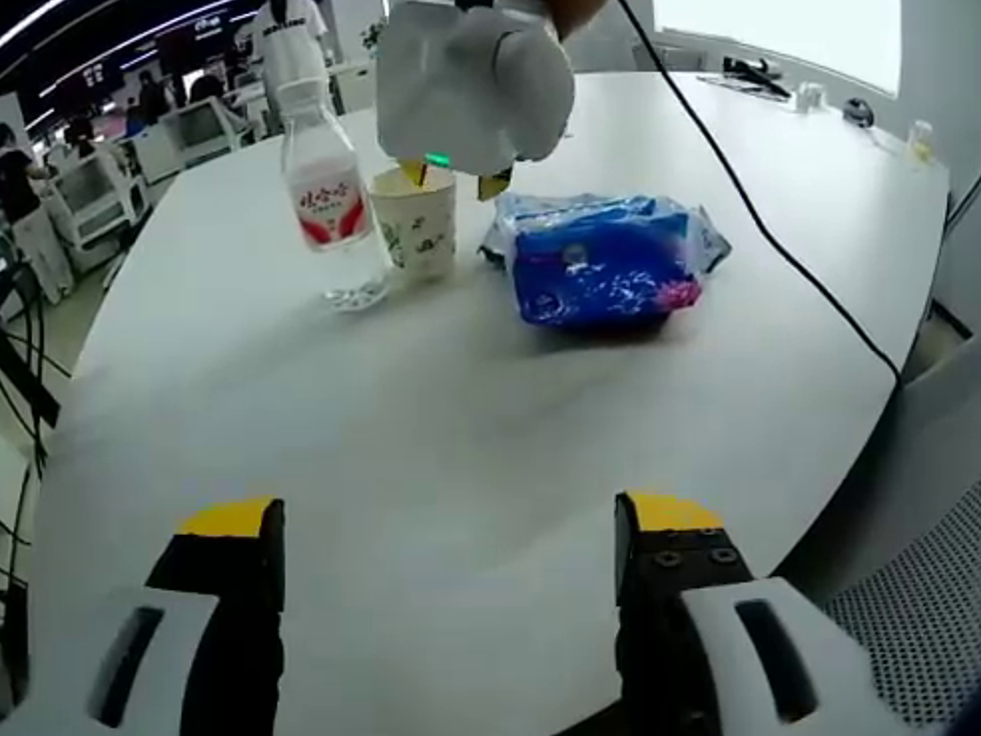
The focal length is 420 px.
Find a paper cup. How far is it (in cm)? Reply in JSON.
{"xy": [417, 220], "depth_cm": 30.2}
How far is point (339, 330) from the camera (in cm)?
31.1
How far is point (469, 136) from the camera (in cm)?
15.0
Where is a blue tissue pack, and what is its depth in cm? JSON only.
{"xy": [605, 256], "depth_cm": 27.6}
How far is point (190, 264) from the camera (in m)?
0.452
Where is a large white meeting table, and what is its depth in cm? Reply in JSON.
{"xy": [457, 439], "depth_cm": 22.4}
